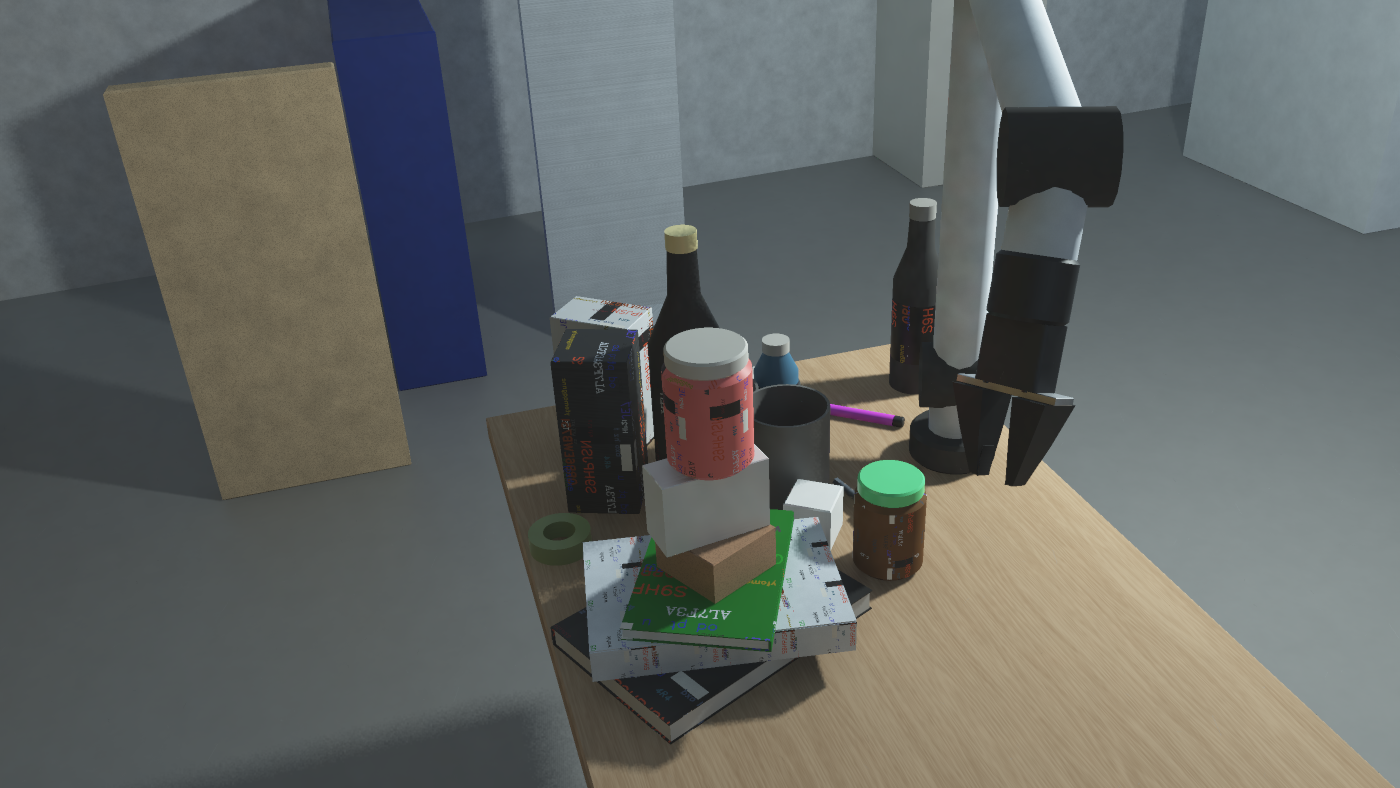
1. What distance is the spot at pixel <754, 617> from the camera at?
94.2 centimetres
2. What distance is the jar at <889, 520> from the camera at?
103.7 centimetres
3. What distance is the bottle at <914, 297> from the camera at?
132.3 centimetres
4. What distance is the spot at pixel <537, 67> from the camera at?
261.7 centimetres
5. What distance is the box at <704, 505> from the camera at?
94.3 centimetres
